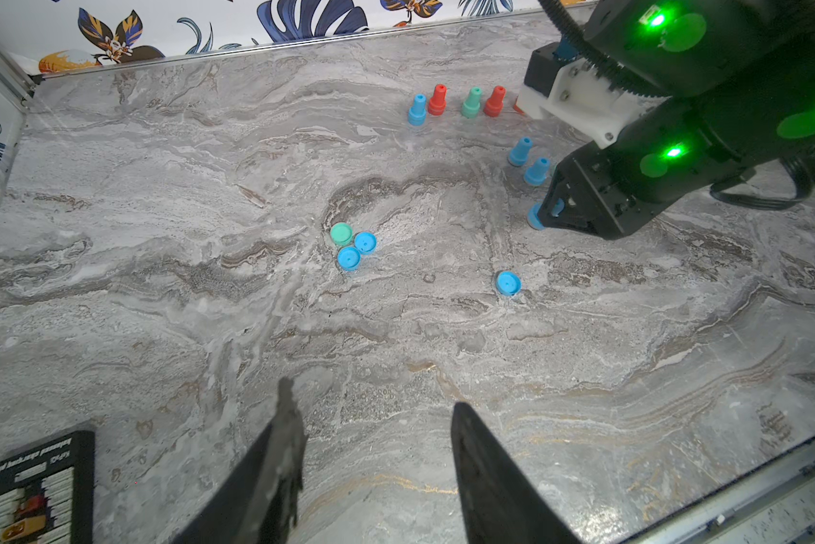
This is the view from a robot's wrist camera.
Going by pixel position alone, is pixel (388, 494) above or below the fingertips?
Pixel (388, 494) appears below the fingertips in the photo.
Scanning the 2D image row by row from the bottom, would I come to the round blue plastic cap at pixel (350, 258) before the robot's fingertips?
No.
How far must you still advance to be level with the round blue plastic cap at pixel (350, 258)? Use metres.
The round blue plastic cap at pixel (350, 258): 0.260 metres.
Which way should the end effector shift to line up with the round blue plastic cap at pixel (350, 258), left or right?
Left, that's it.
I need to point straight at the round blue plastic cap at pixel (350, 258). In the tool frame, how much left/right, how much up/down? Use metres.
The sideways and vertical offset from the gripper's axis to the round blue plastic cap at pixel (350, 258) is 0.030 metres to the left and 0.099 metres down.
